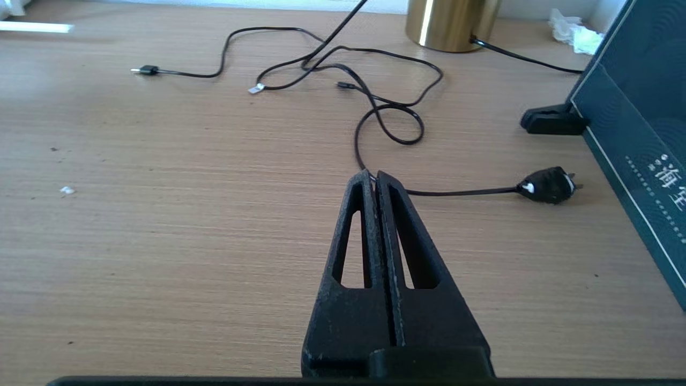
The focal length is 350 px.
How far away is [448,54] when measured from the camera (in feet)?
1.513

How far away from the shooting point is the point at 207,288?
0.806ft

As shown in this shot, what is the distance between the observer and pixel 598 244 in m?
0.274

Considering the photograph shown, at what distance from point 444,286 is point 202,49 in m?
0.478

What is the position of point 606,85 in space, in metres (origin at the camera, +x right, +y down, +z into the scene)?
(0.251, -0.102, 0.326)

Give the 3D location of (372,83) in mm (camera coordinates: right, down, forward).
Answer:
(35, -130, 411)

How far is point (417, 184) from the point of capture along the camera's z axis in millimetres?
313

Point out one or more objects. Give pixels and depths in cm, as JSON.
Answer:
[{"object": "dark blue board", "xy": [638, 140], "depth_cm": 28.8}]

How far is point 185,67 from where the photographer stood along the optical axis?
0.427m

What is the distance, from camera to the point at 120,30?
48.5 cm

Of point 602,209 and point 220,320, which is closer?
point 220,320

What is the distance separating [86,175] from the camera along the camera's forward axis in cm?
31.2

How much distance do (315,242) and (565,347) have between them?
0.604 ft

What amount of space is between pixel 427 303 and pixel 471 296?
0.618 feet

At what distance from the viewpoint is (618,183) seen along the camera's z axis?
0.308 meters

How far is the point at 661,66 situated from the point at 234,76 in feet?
1.337

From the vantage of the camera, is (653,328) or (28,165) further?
(28,165)

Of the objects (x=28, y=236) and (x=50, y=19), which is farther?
(x=50, y=19)
